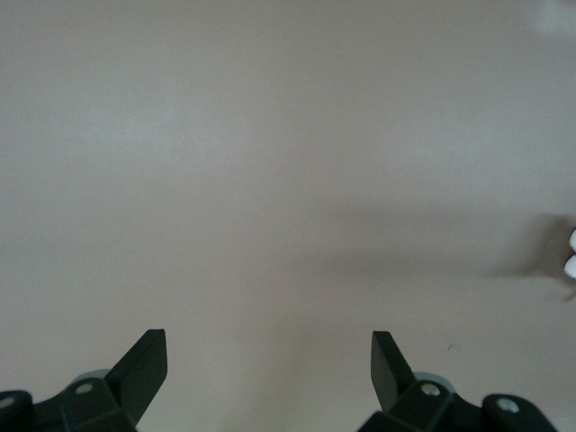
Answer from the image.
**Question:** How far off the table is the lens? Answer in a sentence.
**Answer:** It's 602 mm up.

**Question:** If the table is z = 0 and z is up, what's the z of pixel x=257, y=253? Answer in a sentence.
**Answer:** It's 0 mm up.

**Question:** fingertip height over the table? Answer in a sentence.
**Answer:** I'd estimate 449 mm.

